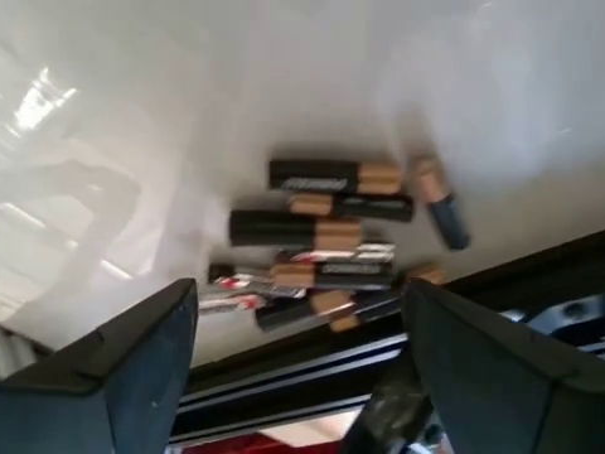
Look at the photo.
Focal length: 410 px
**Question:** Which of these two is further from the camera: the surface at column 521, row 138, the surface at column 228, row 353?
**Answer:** surface at column 228, row 353

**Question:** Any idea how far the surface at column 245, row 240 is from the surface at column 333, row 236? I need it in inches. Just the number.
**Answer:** 1.3

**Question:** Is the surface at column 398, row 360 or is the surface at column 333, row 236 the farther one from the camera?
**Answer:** surface at column 398, row 360

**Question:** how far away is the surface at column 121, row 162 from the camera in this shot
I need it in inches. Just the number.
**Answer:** 5.7

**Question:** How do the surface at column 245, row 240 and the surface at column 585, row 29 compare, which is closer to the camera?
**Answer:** surface at column 585, row 29

